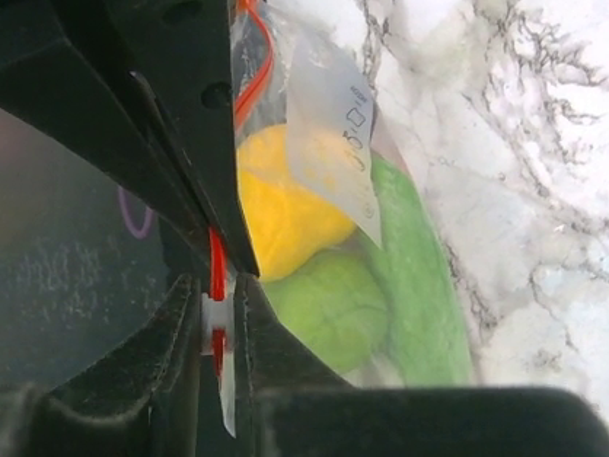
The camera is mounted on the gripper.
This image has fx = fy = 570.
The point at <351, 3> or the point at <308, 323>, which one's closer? Between the point at <308, 323> and the point at <351, 3>, the one that comes first in depth is the point at <308, 323>.
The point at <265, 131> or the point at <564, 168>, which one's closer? Between the point at <564, 168> and the point at <265, 131>, the one that comes first in depth is the point at <265, 131>.
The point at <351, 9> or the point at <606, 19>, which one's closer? Between the point at <606, 19> and the point at <351, 9>, the one that comes first in depth is the point at <606, 19>.
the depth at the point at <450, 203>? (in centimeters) The point at <450, 203> appears at a camera distance of 43.0 cm.
